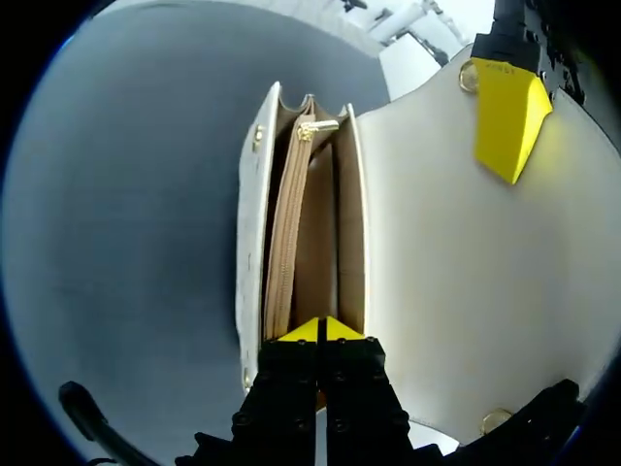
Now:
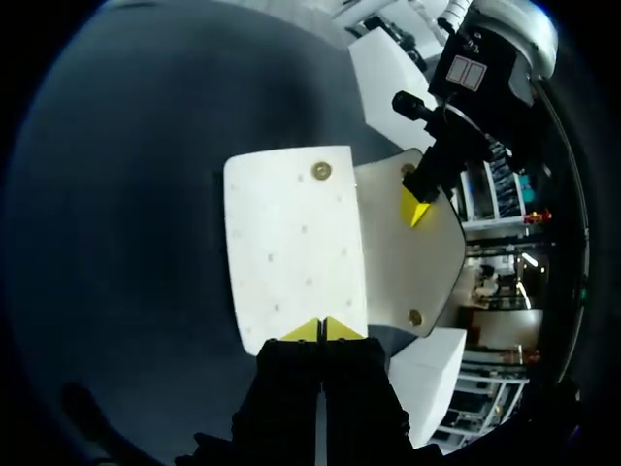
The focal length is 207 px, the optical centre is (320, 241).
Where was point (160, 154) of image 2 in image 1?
[163, 139]
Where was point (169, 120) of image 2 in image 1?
[177, 108]
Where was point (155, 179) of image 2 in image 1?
[154, 162]
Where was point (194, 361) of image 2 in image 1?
[165, 361]
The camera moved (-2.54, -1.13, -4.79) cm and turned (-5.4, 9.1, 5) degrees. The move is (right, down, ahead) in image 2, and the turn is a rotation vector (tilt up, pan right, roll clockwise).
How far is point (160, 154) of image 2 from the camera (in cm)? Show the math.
Same point in image 1: (163, 139)
Lens distortion: too large to triangulate
Estimated depth ≈ 16.4 cm
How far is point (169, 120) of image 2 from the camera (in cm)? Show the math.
Same point in image 1: (177, 108)
Lens distortion: too large to triangulate
Estimated depth ≈ 16.7 cm
